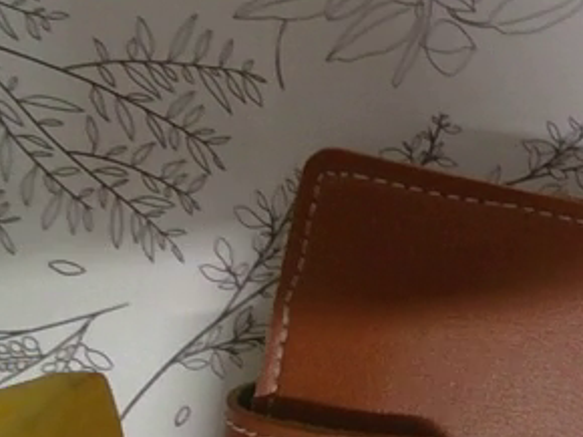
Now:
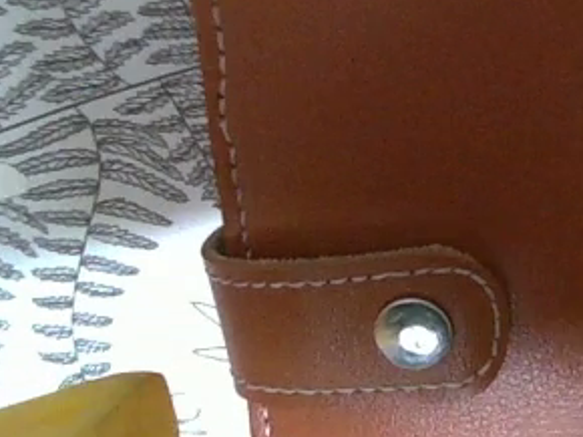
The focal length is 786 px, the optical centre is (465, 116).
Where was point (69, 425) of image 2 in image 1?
on the gripper
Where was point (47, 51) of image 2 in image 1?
out of view
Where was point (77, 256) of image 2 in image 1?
out of view
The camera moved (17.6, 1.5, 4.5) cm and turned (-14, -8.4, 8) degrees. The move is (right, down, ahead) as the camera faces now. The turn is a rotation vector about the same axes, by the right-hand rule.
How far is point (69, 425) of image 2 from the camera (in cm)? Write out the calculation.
Match in image 1: it moves with the camera, so can't triangulate
Depth by eye ~ 7.6 cm
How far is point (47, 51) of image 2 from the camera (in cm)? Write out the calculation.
Match in image 1: out of view, so can't triangulate
Depth by eye ~ 11.2 cm
